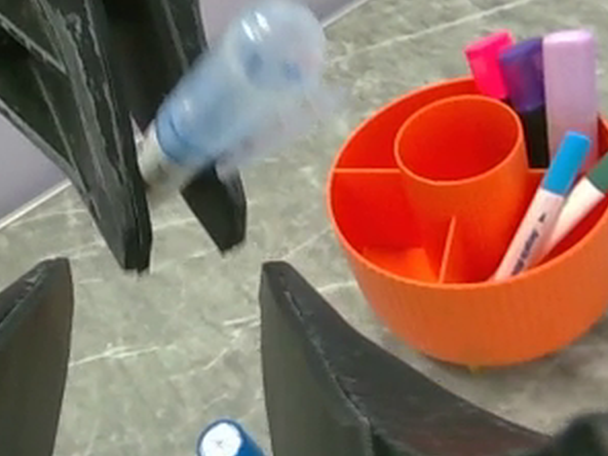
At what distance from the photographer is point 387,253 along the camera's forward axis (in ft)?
1.596

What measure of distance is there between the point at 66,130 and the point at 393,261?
342mm

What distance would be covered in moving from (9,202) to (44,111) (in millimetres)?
602

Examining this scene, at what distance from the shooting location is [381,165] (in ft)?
1.571

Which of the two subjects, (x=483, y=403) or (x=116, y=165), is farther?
(x=483, y=403)

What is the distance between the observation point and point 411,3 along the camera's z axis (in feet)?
2.228

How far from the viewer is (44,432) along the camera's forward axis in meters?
0.121

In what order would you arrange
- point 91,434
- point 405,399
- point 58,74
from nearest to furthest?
point 405,399 < point 58,74 < point 91,434

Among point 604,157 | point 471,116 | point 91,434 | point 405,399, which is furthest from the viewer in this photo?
point 91,434

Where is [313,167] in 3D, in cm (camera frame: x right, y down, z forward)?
(0.5, -4.5, 60.6)

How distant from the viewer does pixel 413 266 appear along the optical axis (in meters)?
0.484

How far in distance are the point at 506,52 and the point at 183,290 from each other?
271 millimetres

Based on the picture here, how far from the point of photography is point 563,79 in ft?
1.386

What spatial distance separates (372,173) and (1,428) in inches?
14.73

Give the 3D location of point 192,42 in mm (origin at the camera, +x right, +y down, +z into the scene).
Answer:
(-21, -34, 146)

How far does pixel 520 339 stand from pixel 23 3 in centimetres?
33.1

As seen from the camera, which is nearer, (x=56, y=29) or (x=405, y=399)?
(x=405, y=399)

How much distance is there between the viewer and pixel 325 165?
1.979 feet

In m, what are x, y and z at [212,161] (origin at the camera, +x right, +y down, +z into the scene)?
(-0.014, -0.010, 0.119)

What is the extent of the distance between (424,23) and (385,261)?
0.850ft

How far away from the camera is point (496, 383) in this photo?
468mm

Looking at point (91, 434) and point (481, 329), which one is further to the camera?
point (91, 434)

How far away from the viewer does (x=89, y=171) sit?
0.495ft
